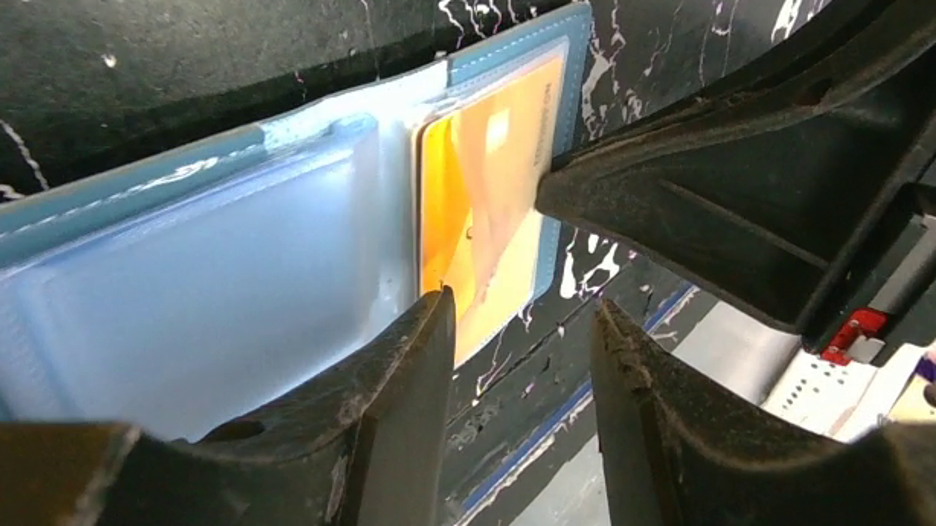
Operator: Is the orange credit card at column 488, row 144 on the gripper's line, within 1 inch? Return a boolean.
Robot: True
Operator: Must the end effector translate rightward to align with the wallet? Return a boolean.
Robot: False
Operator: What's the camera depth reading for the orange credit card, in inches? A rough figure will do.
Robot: 6
